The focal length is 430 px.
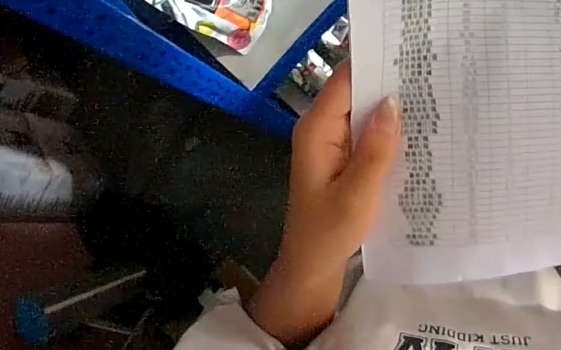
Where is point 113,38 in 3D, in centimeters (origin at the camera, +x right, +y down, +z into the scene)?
(-20.2, -15.1, 45.3)

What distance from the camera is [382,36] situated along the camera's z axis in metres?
0.178

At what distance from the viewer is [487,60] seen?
0.181m

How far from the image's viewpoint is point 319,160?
20.1cm

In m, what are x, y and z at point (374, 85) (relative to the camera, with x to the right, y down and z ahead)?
(0.043, -0.042, 0.192)

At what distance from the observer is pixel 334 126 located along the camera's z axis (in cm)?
19.8

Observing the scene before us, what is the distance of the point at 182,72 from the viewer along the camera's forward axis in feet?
1.809

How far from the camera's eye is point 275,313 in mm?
293

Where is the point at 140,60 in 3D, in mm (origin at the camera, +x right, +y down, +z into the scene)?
(-179, -136, 498)

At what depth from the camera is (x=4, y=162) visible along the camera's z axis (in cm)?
120.8

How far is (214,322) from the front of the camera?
315 mm

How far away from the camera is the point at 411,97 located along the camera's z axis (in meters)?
0.197
